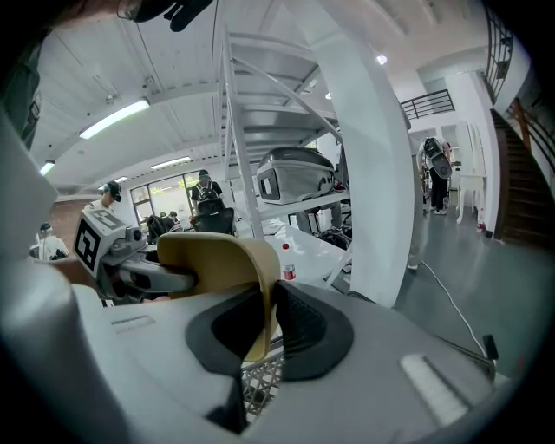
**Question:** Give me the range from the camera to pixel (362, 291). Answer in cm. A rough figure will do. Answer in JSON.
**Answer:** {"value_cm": 57}

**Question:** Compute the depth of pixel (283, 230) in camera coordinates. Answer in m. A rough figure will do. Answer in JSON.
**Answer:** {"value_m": 1.46}

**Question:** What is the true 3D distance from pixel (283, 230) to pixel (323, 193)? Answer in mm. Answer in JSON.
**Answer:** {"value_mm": 897}

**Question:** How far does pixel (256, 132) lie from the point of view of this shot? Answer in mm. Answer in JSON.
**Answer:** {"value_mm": 653}

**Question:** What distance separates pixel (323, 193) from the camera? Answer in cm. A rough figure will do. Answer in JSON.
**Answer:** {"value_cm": 61}

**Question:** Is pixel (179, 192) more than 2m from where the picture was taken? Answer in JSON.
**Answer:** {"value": true}

